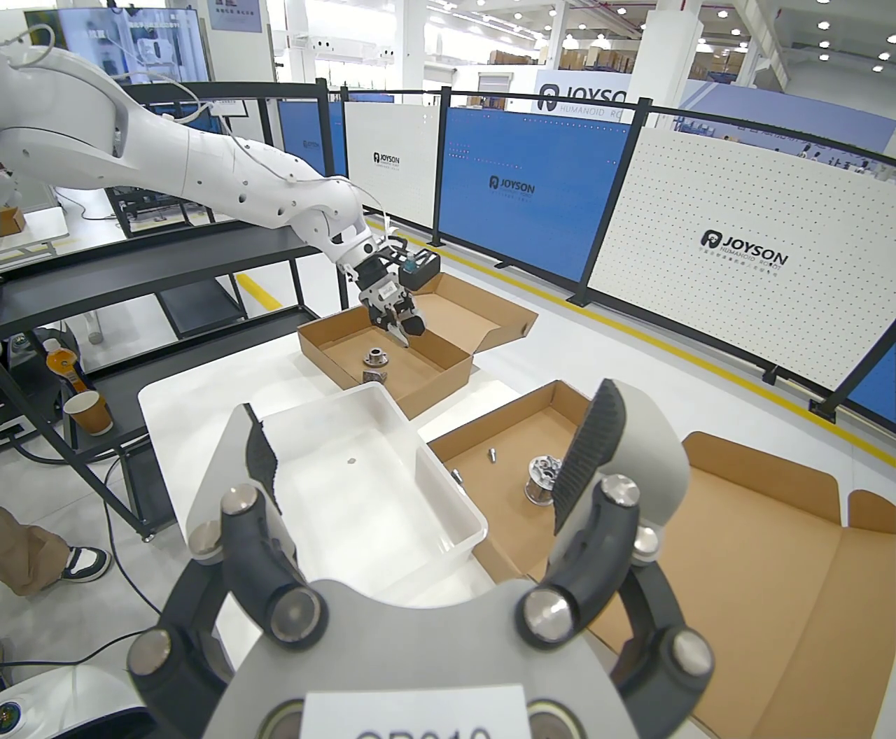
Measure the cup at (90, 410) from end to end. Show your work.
Actual span ≈ 10.8 cm
Endpoints: (75, 395), (109, 430)
Span in pixels = √((109 - 75)² + (430 - 395)²) = 49 px
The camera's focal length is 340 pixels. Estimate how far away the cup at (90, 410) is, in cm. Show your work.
Distance = focal length × actual span / span in pixels = 340 × 10.8 / 49 = 74.9 cm
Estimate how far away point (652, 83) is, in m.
2.220
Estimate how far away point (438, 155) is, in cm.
245.1
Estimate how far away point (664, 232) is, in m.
1.672
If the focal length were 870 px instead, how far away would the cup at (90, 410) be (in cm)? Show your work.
Distance = focal length × actual span / span in pixels = 870 × 10.8 / 49 = 191.8 cm
